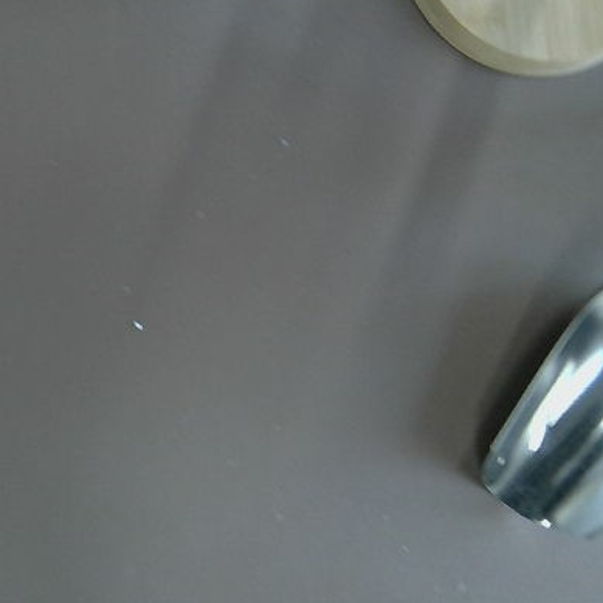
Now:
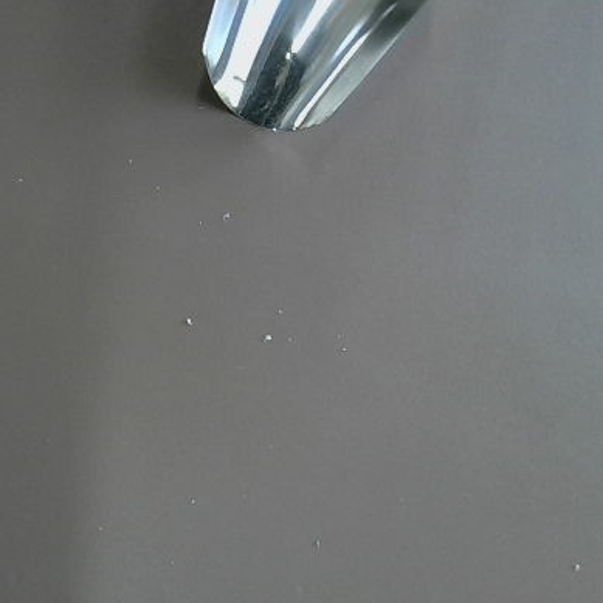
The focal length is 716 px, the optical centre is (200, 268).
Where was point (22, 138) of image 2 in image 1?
[290, 474]
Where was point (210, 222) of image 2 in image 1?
[446, 591]
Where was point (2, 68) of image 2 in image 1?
[286, 403]
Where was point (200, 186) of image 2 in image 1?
[445, 555]
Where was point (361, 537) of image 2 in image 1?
out of view
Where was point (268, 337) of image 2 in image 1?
out of view
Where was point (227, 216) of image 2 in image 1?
[463, 588]
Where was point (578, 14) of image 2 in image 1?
out of view
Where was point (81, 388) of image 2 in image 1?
out of view
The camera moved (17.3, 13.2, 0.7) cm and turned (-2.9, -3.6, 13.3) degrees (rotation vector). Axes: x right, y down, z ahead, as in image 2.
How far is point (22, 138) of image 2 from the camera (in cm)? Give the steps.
Same point in image 1: (290, 474)
Lens distortion: small
With the camera's turn undone = (290, 474) rotated by (2.9, 3.6, -13.3) degrees = (375, 407)
Shift in x = 375 - 22 = 353 px
Pixels from centre = 375 - 200 = 175 px
Depth = (focal length * move right - pixels from centre * move ahead) / shift = (716 * 17.3 - 175 * 0.7) / 353 = (12386.8 - 122.5) / 353 = 12264.3 / 353 = 34.7 cm
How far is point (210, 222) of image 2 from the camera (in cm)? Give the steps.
Same point in image 1: (446, 591)
Lens distortion: small
With the camera's turn undone = (446, 591) rotated by (2.9, 3.6, -13.3) degrees = (557, 486)
Shift in x = 557 - 210 = 347 px
Pixels from centre = 557 - 200 = 357 px
Depth = (focal length * move right - pixels from centre * move ahead) / shift = (716 * 17.3 - 357 * 0.7) / 347 = (12386.8 - 249.9) / 347 = 12136.9 / 347 = 35.0 cm
